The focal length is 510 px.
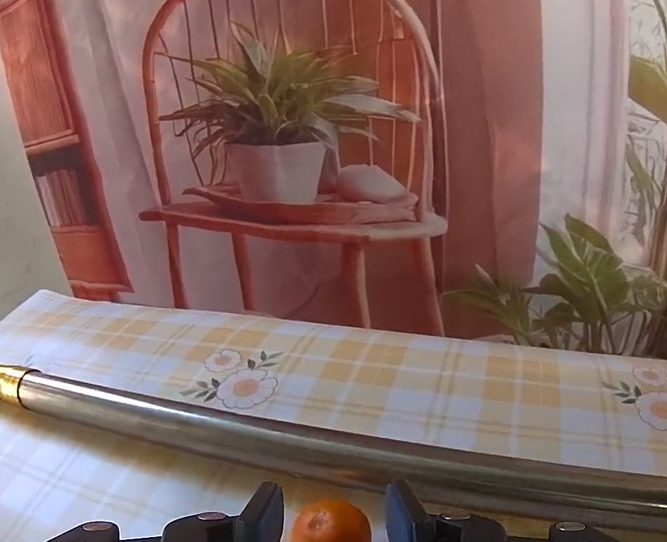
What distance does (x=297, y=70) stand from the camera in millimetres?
595

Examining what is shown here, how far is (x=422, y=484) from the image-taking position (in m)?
0.223

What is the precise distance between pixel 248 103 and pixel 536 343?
1.578 ft

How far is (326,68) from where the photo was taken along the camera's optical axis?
582mm

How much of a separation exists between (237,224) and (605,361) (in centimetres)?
54.4

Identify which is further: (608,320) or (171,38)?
(171,38)

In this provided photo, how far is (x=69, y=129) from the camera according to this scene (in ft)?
2.489

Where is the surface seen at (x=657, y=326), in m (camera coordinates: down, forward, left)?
(0.050, 0.543, -0.390)

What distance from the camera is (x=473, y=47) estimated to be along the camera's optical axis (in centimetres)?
51.3

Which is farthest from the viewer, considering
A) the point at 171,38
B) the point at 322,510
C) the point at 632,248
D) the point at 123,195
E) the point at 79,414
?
the point at 123,195

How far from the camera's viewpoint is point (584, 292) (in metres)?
0.584

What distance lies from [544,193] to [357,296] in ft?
0.939

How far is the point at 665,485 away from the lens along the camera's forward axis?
18.8 cm

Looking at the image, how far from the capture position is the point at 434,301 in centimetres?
67.9

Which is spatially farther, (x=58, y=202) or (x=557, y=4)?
(x=58, y=202)

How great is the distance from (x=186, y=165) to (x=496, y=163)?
420mm

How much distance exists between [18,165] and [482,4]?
1009 mm

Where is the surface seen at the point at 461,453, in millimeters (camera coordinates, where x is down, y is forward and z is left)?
(82, 225, -59)

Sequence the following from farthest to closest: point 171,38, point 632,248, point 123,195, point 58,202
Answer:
1. point 58,202
2. point 123,195
3. point 171,38
4. point 632,248

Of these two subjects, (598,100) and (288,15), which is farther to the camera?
(288,15)

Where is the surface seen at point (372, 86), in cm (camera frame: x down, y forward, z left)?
(-21.3, 57.5, -4.4)

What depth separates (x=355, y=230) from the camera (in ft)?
2.202

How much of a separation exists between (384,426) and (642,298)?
0.429 m
